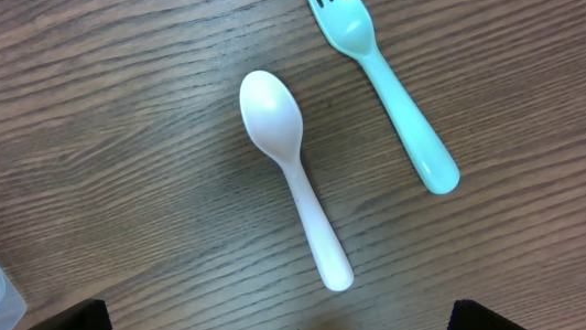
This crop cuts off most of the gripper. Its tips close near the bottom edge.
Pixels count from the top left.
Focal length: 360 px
What forward distance along the tool axis separates the fingertips from the teal fork?
14.0 cm
What forward distance along the tool axis separates the fingertips from the white spoon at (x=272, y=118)?
12.9 cm
What lateral offset separates the teal fork from the gripper's fingertips?
right by 3.5 cm
